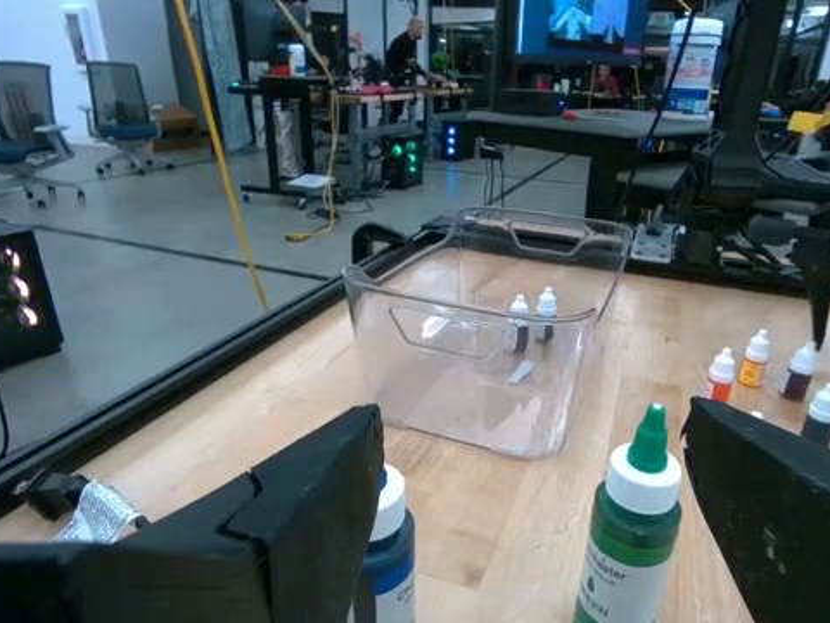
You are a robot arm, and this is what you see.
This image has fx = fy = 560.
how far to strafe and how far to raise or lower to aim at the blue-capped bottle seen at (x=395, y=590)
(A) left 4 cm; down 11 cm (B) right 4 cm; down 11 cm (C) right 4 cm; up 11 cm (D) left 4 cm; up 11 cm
(A) left 4 cm; down 11 cm
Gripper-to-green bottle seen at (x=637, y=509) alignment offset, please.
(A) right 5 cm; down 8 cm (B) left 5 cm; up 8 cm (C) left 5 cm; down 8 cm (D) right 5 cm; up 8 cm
(A) right 5 cm; down 8 cm
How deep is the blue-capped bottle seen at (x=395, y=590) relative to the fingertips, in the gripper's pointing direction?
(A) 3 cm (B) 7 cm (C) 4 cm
(B) 7 cm
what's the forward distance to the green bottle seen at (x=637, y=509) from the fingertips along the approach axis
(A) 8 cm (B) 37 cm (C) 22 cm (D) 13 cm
(A) 8 cm
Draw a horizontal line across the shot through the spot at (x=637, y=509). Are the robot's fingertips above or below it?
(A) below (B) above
(B) above
